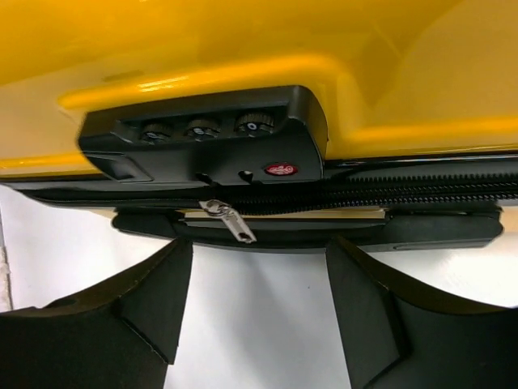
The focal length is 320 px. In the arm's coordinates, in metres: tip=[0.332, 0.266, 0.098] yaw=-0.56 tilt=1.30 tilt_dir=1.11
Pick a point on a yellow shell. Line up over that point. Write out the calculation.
Yellow shell: at (243, 40)
Where the gripper would land: (307, 281)
Offset right in the picture ≈ 0.029 m, ignoring height (the point only appears left of the landing spot because of the viewpoint)
Offset up in the picture ≈ 0.021 m
Picture right, in the arm's axes = (cos(yaw), sin(yaw)) = (cos(-0.56), sin(-0.56)) = (0.847, -0.531)
Picture up, in the arm's axes = (-sin(yaw), cos(yaw)) = (0.531, 0.847)
Move = offset right * picture right + offset up * picture up = 0.029 * (0.847, -0.531) + 0.021 * (0.531, 0.847) = (0.036, 0.002) m
Goal = tip + move = (0.332, 0.266) + (0.036, 0.002) = (0.368, 0.268) m
Length of the move = sqrt(0.036^2 + 0.002^2) = 0.036 m
Already lined up (within 0.02 m)? 0.036 >= 0.02, so no
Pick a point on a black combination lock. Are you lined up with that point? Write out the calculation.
Black combination lock: at (202, 134)
Where the gripper would land: (307, 281)
Offset right in the picture ≈ 0.011 m, ignoring height (the point only appears left of the landing spot because of the viewpoint)
Offset up in the picture ≈ 0.009 m
Picture right, in the arm's axes = (cos(yaw), sin(yaw)) = (cos(-0.56), sin(-0.56)) = (0.847, -0.531)
Picture up, in the arm's axes = (-sin(yaw), cos(yaw)) = (0.531, 0.847)
Move = offset right * picture right + offset up * picture up = 0.011 * (0.847, -0.531) + 0.009 * (0.531, 0.847) = (0.014, 0.002) m
Goal = tip + move = (0.332, 0.266) + (0.014, 0.002) = (0.346, 0.268) m
Length of the move = sqrt(0.014^2 + 0.002^2) = 0.014 m
Lined up (within 0.02 m)? 0.014 < 0.02, so yes
